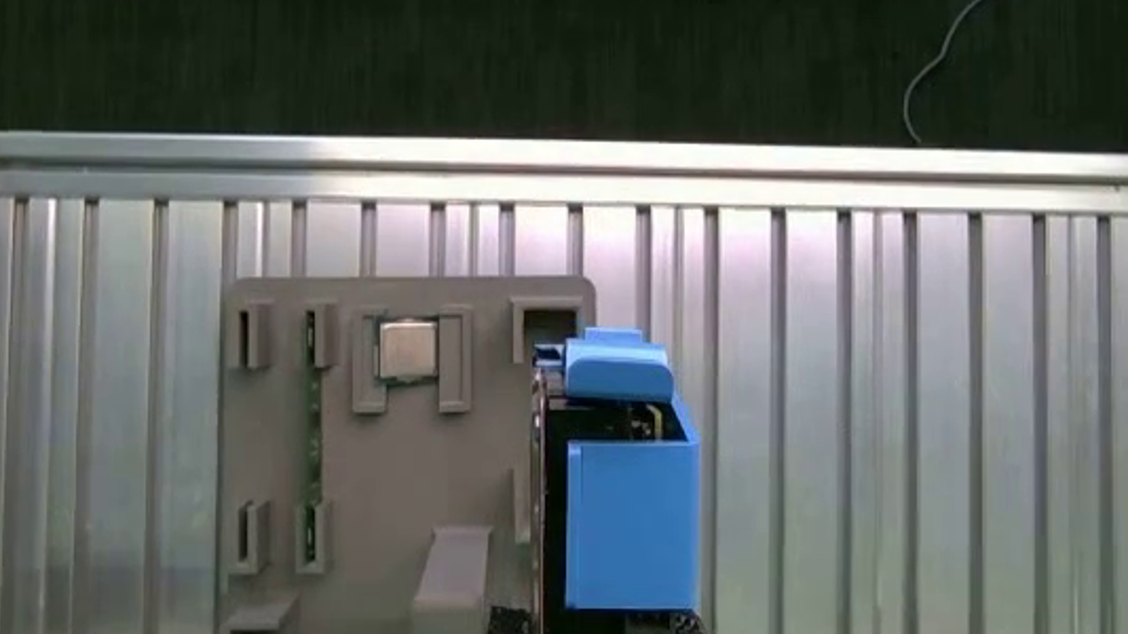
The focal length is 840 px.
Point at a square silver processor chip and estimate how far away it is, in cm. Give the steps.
Position in the image: (406, 349)
Opposite edges: (406, 320), (406, 381)
Span in pixels = 381 - 320 = 61 px
True span: about 3.4 cm
Distance = focal length * true span / span in pixels = 840 * 3.4 / 61 = 46.8 cm
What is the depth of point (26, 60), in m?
1.29
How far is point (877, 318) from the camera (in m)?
0.49
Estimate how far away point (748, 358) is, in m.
0.49
